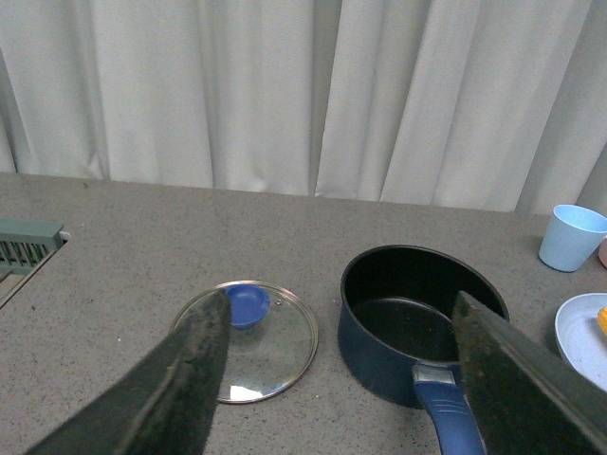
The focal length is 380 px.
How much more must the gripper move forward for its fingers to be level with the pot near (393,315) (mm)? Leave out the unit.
279
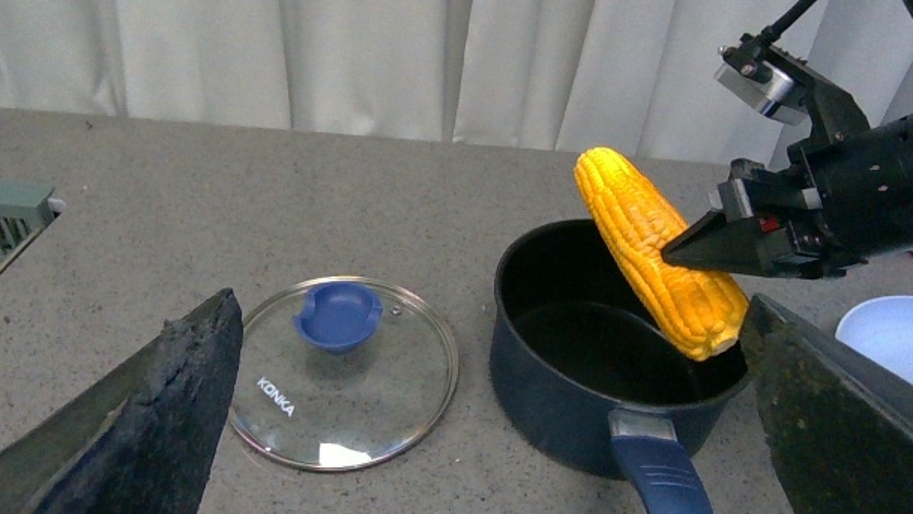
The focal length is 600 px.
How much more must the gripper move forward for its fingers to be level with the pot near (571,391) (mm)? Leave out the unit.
159
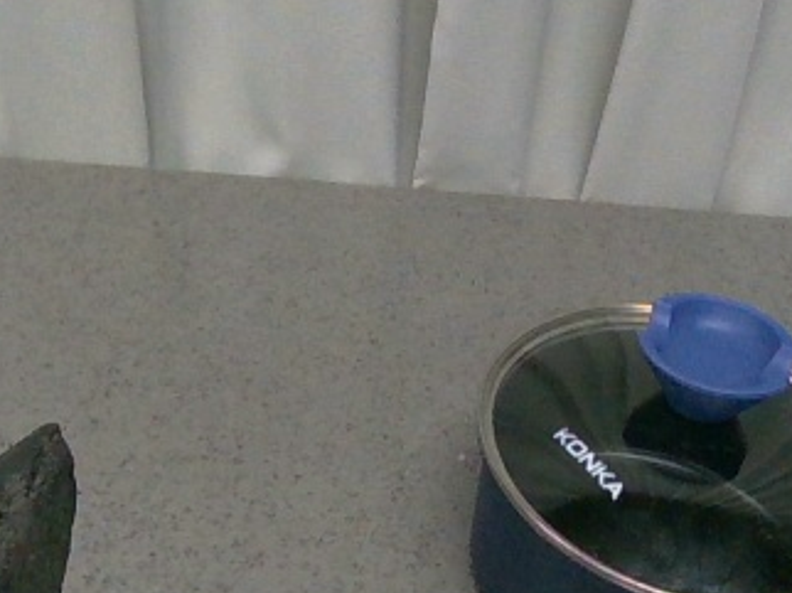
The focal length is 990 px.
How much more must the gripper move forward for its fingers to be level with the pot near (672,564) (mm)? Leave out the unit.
163
